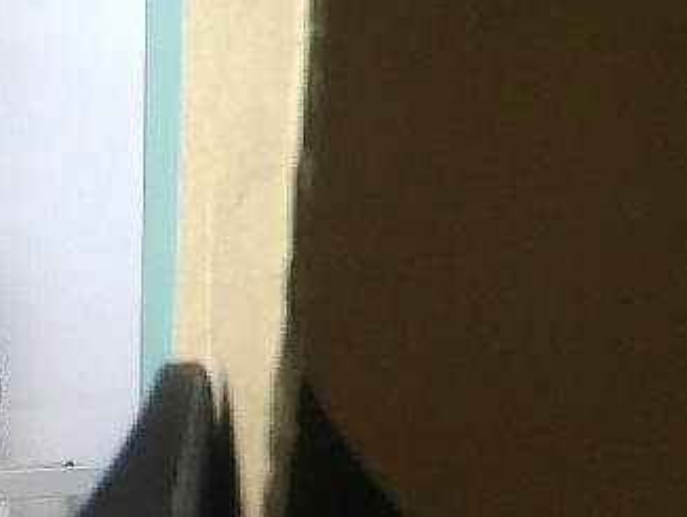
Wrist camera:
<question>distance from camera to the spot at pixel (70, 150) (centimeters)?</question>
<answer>313.3 centimeters</answer>
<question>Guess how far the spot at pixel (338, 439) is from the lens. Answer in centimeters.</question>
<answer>10.0 centimeters</answer>
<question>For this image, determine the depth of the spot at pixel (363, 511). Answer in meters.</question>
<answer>0.087 meters</answer>
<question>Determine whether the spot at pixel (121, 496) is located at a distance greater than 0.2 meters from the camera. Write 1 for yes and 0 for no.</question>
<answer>0</answer>
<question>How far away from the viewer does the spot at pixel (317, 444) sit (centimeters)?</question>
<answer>9.7 centimeters</answer>
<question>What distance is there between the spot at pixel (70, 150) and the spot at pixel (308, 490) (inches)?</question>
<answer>125.0 inches</answer>
